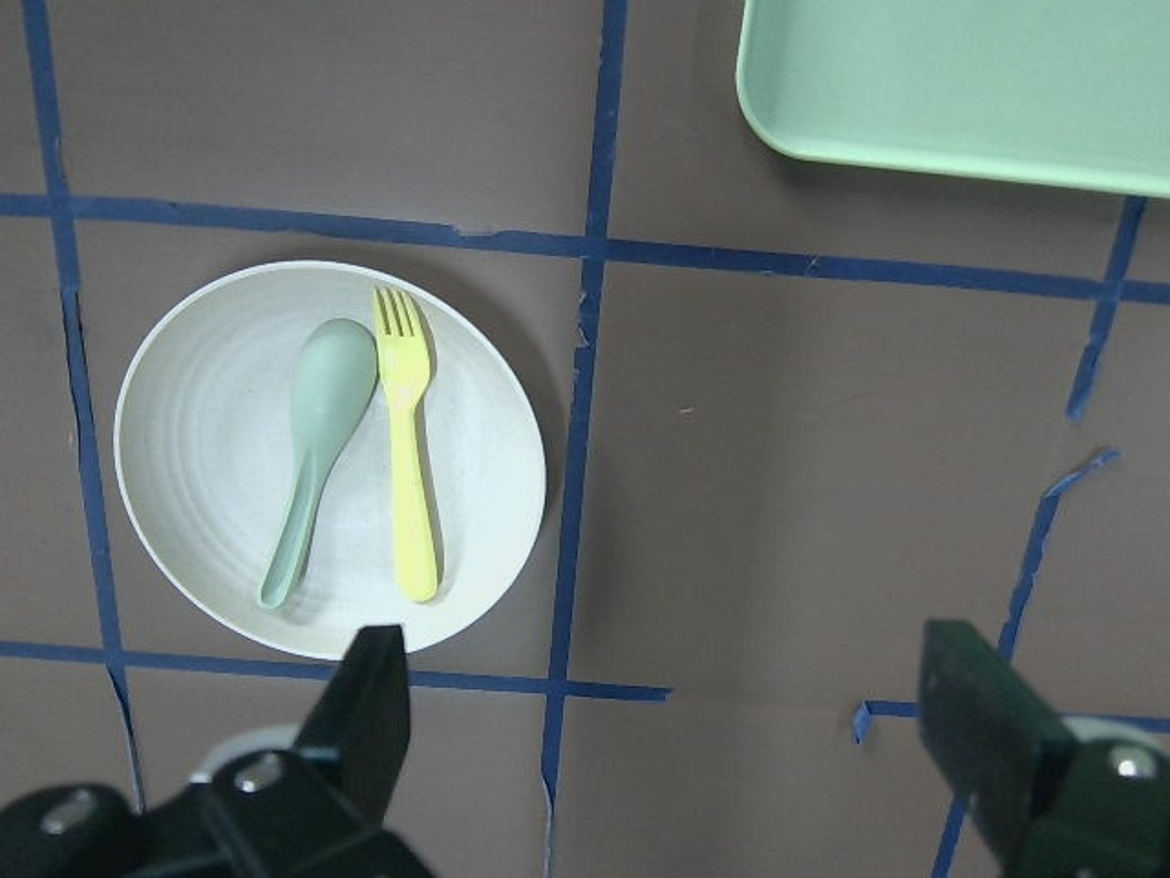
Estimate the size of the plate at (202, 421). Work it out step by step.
Physical span ≈ 19.6 cm
Opposite edges: (116, 460), (543, 460)
Span in pixels = 543 - 116 = 427 px
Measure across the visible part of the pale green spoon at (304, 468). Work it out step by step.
Physical span ≈ 14.8 cm
Opposite edges: (260, 603), (353, 321)
Span in pixels = sqrt((353 - 260)^2 + (603 - 321)^2) = 297 px
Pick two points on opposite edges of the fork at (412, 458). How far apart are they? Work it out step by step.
Physical span ≈ 15.5 cm
Opposite edges: (398, 289), (424, 601)
Span in pixels = sqrt((424 - 398)^2 + (601 - 289)^2) = 313 px
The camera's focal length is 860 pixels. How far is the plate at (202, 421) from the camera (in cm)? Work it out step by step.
Depth = focal length * physical span / span in pixels = 860 * 19.6 / 427 = 39.5 cm
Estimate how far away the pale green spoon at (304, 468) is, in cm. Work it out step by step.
Depth = focal length * physical span / span in pixels = 860 * 14.8 / 297 = 42.9 cm
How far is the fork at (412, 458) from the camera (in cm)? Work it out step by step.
Depth = focal length * physical span / span in pixels = 860 * 15.5 / 313 = 42.6 cm
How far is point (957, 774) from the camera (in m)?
0.13
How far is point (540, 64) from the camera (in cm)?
36.0
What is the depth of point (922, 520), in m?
0.43
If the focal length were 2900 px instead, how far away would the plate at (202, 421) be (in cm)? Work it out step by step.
Depth = focal length * physical span / span in pixels = 2900 * 19.6 / 427 = 133.1 cm
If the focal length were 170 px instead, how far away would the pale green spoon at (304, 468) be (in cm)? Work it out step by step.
Depth = focal length * physical span / span in pixels = 170 * 14.8 / 297 = 8.5 cm
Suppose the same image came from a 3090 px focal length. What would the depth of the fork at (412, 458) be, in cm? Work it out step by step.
Depth = focal length * physical span / span in pixels = 3090 * 15.5 / 313 = 153.0 cm
